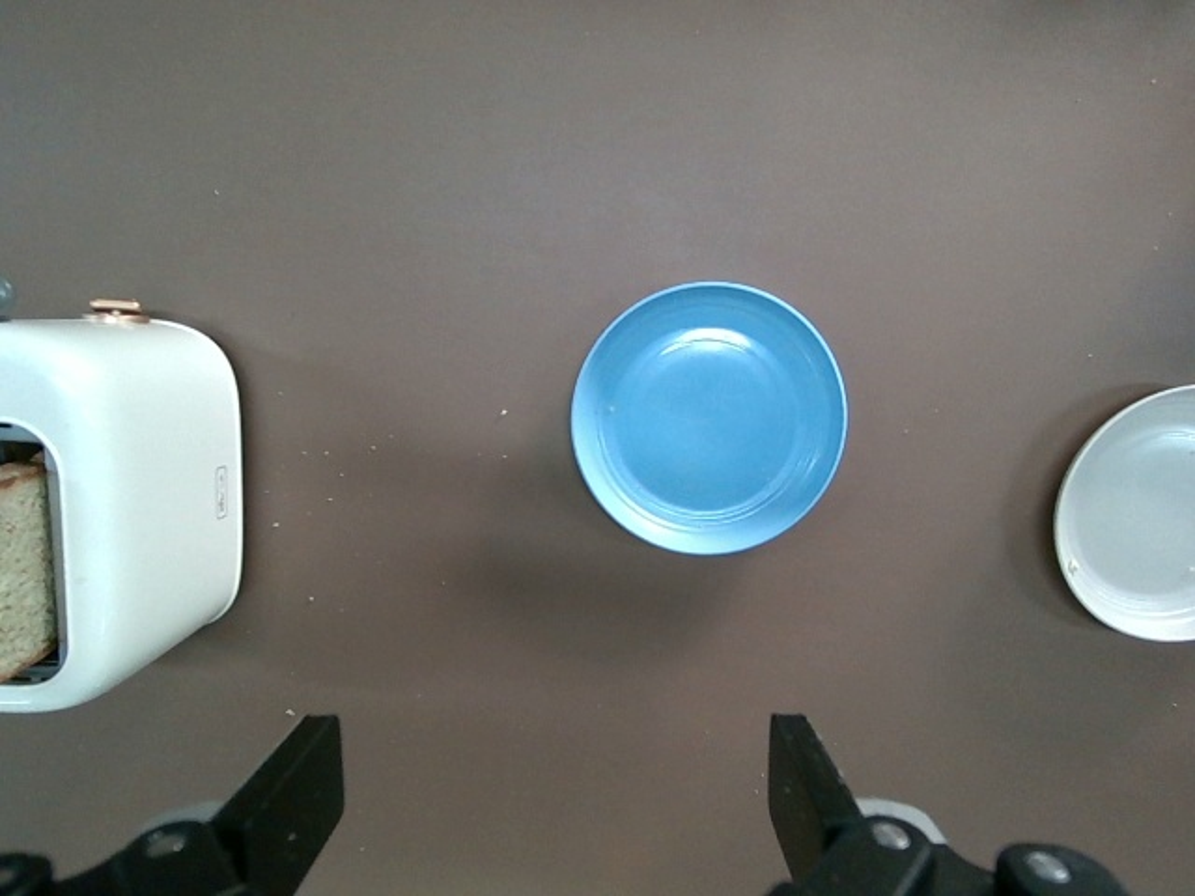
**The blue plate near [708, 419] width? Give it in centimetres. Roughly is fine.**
20 centimetres.

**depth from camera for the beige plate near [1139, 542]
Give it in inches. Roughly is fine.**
22 inches.

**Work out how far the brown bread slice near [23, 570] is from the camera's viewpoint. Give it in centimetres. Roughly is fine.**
39 centimetres.

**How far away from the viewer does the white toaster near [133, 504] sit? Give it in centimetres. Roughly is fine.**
42 centimetres.

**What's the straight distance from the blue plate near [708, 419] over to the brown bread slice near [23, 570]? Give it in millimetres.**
430 millimetres.

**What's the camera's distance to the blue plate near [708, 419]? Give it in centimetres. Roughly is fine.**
54 centimetres.

